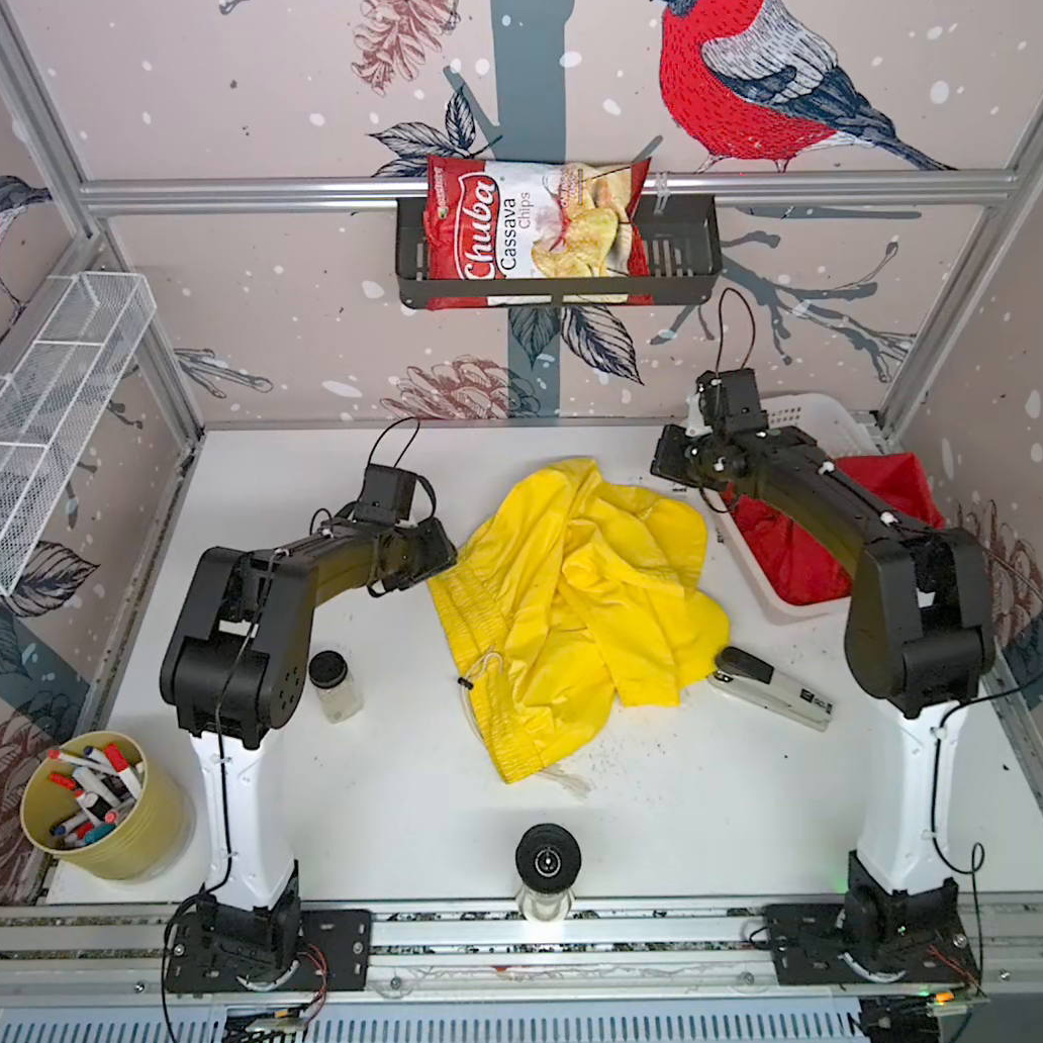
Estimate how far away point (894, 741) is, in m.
0.598
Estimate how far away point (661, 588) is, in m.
0.957
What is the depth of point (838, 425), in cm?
111.3
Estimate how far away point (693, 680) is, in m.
0.926
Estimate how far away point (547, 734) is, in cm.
84.5
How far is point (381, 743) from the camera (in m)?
0.894
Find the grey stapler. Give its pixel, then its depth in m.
(734, 669), 0.904 m
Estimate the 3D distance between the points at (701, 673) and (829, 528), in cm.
34.4
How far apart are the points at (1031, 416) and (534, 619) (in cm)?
69.3
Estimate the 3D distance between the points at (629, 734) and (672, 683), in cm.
8.1
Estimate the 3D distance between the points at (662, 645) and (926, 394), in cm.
66.5
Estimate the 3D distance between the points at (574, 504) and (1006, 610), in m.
0.608
